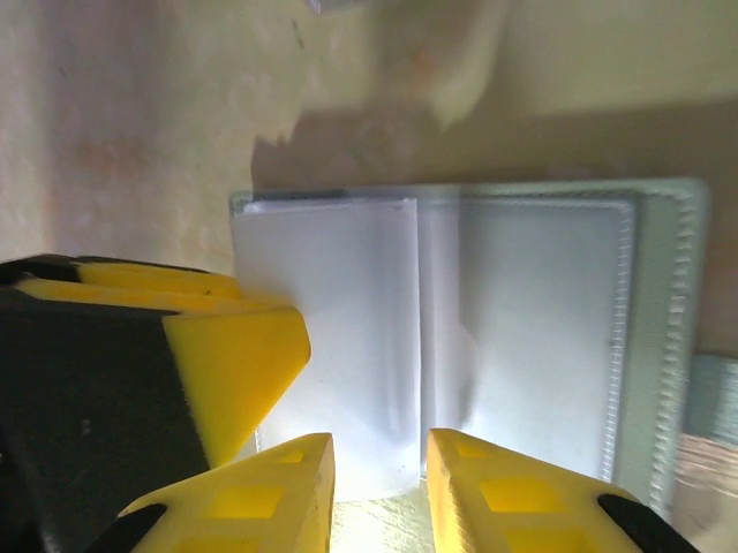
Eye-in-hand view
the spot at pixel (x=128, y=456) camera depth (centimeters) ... 8.7
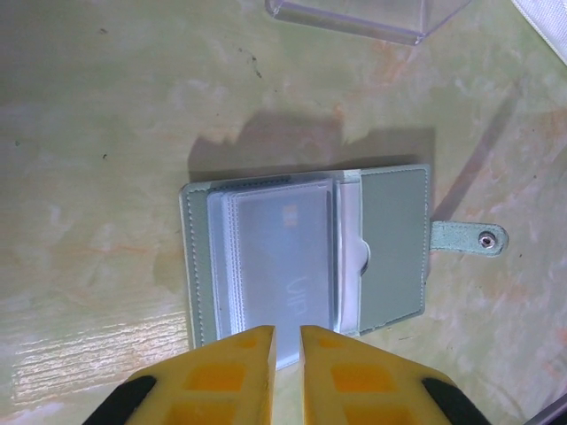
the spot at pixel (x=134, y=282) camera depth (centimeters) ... 15.2
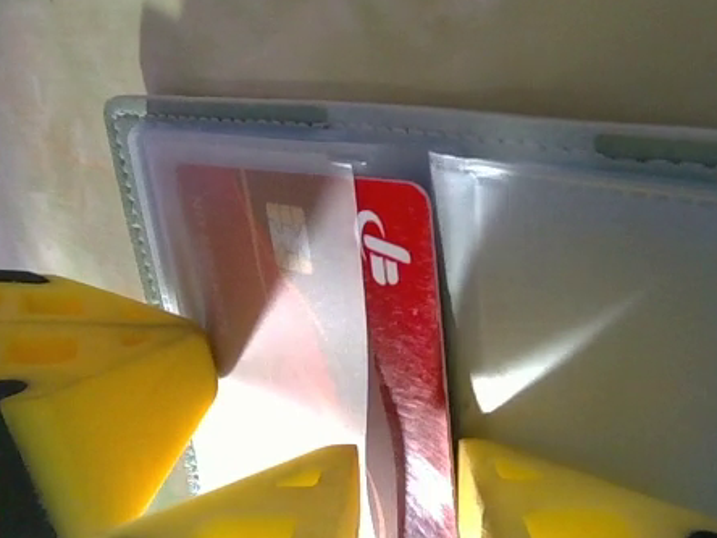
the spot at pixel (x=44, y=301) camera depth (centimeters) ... 12.3
